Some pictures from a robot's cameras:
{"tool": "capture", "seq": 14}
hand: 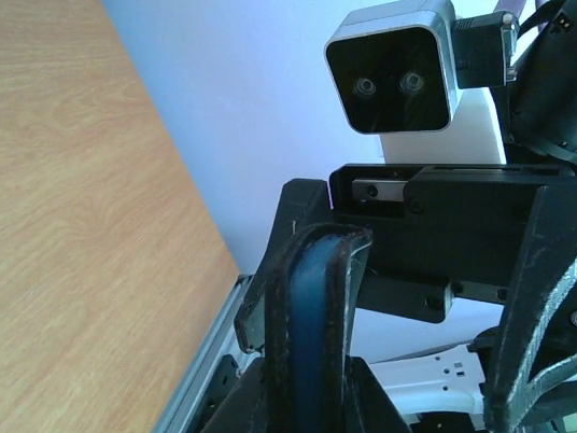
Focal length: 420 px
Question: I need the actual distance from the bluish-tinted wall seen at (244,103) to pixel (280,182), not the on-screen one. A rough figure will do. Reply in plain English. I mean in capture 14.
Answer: The distance is about 140 mm.

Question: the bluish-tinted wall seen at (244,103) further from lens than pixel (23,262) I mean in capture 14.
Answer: Yes

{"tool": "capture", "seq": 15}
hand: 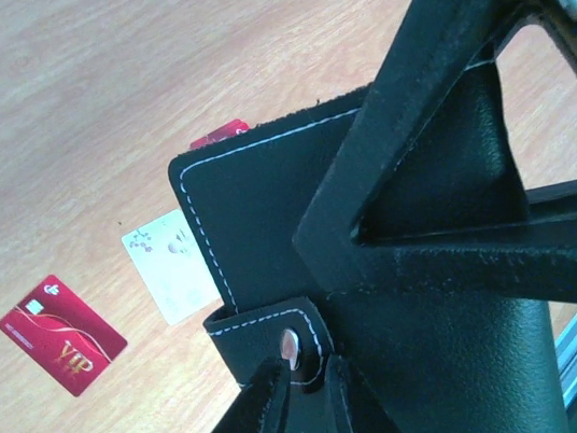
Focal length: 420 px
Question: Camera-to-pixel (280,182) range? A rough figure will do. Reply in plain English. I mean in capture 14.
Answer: Its depth is about 721 mm.

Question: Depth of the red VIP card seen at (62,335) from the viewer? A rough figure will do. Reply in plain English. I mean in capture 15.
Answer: 332 mm from the camera.

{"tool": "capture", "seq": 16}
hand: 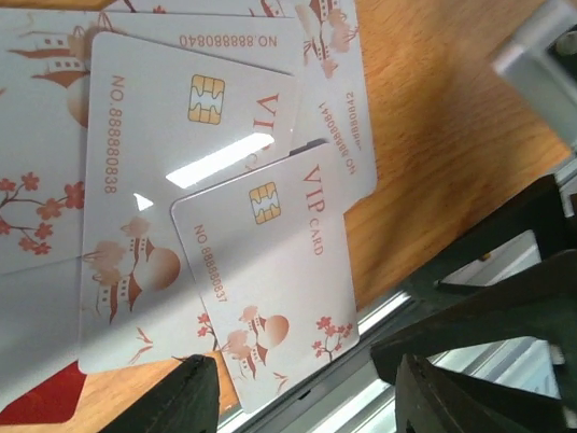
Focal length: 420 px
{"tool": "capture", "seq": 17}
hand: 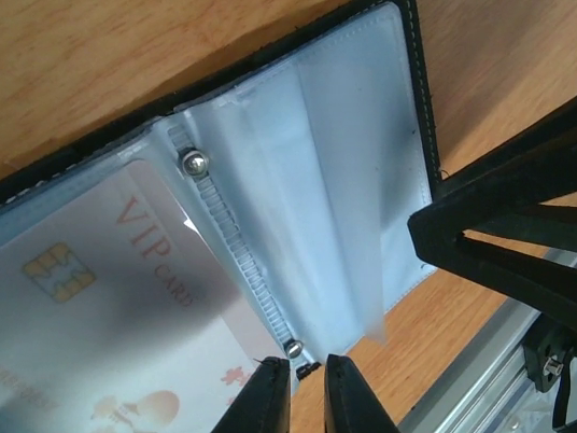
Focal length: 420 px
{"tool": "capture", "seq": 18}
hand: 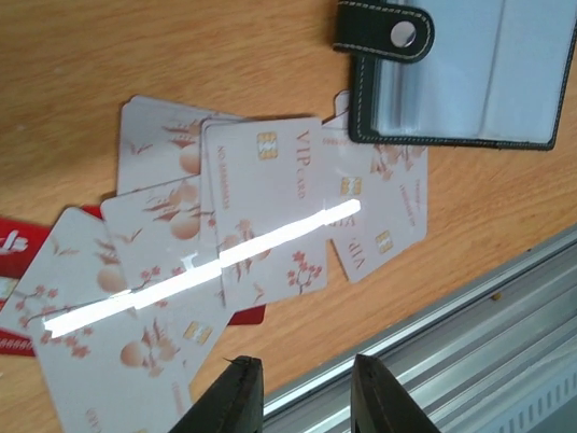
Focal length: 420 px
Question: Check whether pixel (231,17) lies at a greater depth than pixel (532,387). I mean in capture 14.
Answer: Yes

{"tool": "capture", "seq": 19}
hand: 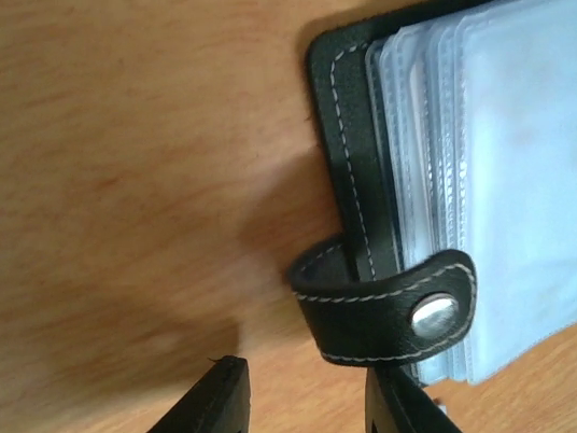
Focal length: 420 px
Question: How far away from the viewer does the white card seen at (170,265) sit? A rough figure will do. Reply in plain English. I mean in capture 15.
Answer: I'd estimate 358 mm.

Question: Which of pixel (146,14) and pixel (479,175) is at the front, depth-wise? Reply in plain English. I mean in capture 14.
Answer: Pretty sure it's pixel (479,175).

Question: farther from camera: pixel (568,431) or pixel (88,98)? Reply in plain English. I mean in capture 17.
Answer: Pixel (568,431).

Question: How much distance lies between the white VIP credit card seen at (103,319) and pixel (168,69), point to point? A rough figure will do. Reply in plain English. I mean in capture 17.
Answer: Close to 56 mm.

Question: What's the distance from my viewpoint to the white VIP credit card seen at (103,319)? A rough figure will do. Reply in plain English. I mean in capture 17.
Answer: Roughly 92 mm.

